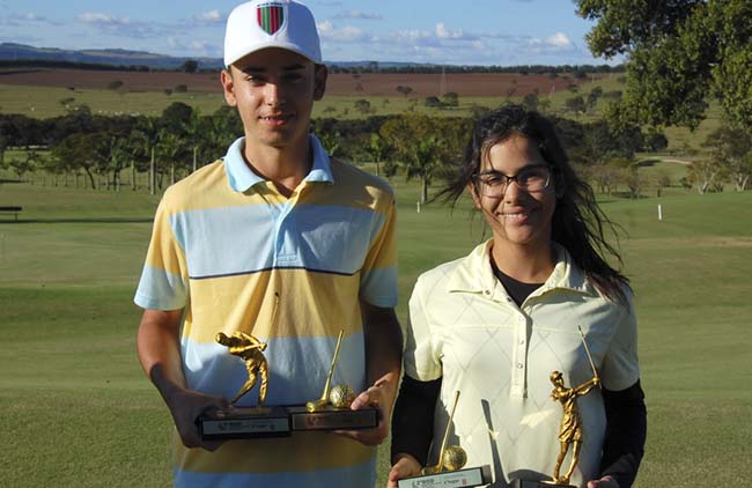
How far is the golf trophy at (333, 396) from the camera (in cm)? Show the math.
Endpoints: (342, 330), (341, 430)
Actual span ≈ 28.6 cm
Span in pixels = √((342 - 341)² + (430 - 330)²) = 100 px
Focal length ≈ 1140 px
Distance = focal length × actual span / span in pixels = 1140 × 28.6 / 100 = 326.0 cm
